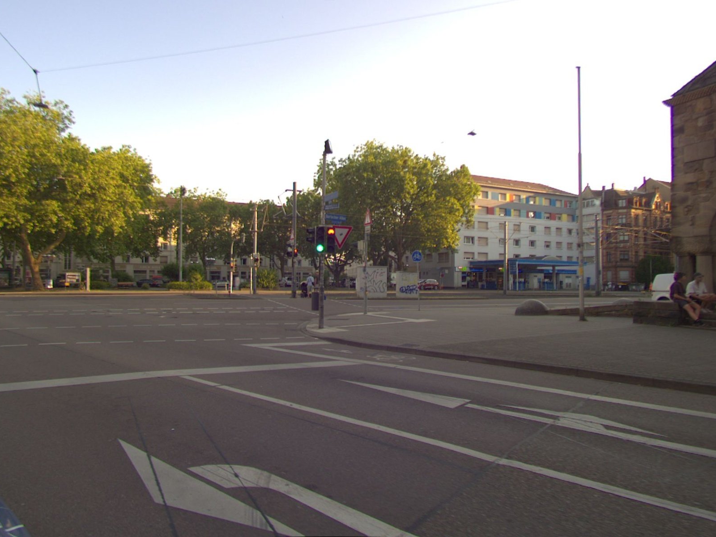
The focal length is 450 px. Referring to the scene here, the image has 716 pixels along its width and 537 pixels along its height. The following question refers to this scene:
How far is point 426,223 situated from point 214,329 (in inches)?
1789

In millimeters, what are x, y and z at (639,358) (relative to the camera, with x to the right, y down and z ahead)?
(4892, 1528, 8085)

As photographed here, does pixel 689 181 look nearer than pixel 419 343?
No

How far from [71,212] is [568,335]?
49184mm

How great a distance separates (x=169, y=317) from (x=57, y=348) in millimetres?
8034

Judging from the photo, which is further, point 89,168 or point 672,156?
point 89,168

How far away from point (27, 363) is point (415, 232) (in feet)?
183

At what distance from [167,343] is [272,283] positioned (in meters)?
44.7

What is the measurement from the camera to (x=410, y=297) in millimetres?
31329

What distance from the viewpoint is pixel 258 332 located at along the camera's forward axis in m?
13.4

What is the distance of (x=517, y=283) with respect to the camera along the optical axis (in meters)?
77.7

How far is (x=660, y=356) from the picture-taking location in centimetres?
828

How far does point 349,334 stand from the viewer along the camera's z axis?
481 inches

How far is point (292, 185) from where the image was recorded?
1159 inches

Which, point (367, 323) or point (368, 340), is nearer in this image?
point (368, 340)

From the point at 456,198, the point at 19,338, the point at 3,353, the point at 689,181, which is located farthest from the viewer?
the point at 456,198

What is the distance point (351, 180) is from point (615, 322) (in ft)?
153

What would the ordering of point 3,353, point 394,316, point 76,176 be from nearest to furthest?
1. point 3,353
2. point 394,316
3. point 76,176

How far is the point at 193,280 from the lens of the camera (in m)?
51.6

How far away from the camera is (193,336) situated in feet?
39.0

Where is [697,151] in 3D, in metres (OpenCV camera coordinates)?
(9.92, -3.35, 13.66)

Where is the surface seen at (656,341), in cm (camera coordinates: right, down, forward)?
(643, 152, 1005)

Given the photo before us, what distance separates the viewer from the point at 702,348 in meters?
9.04
